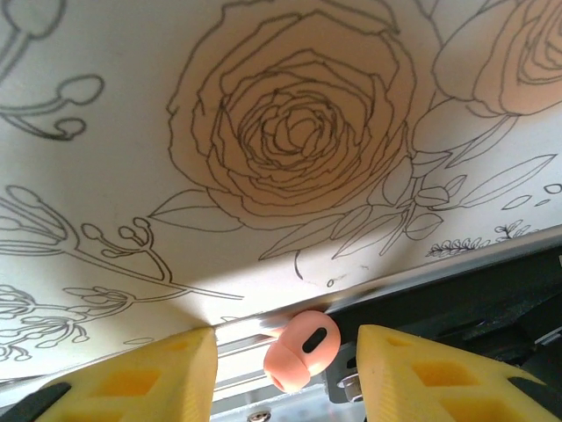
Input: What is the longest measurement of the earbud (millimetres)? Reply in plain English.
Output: Approximately 22mm.
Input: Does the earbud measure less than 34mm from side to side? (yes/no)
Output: Yes.
